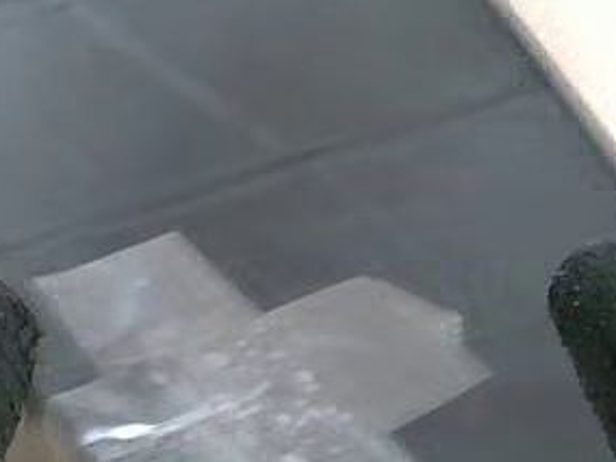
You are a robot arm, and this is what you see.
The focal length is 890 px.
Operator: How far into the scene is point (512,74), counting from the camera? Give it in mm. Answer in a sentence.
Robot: The camera is 482 millimeters from point (512,74).
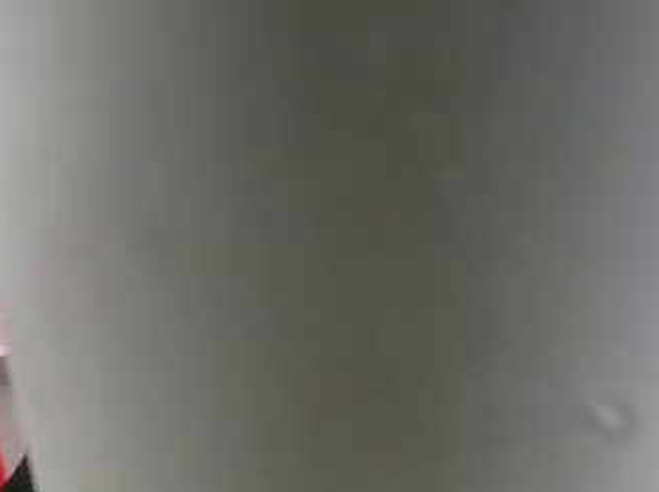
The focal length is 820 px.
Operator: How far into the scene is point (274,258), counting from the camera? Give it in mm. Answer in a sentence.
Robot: The camera is 49 millimeters from point (274,258).
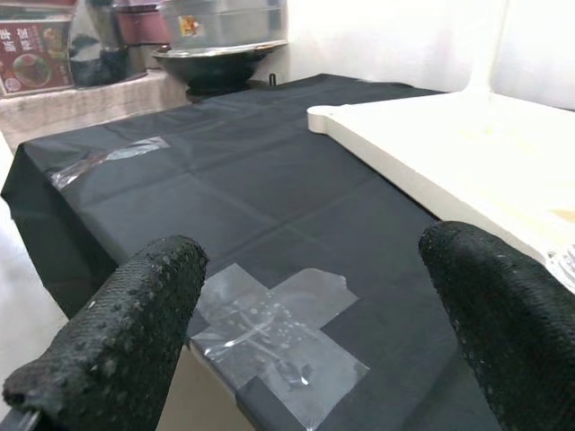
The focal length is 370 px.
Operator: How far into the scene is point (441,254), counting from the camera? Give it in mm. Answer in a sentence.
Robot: The camera is 90 millimeters from point (441,254).
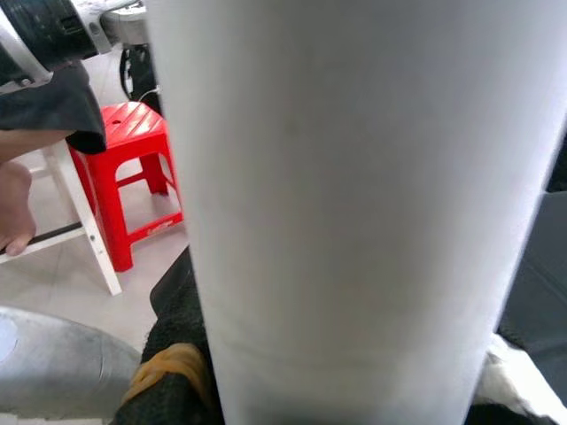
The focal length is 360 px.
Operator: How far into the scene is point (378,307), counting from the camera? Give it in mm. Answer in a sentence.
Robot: The camera is 52 millimeters from point (378,307).
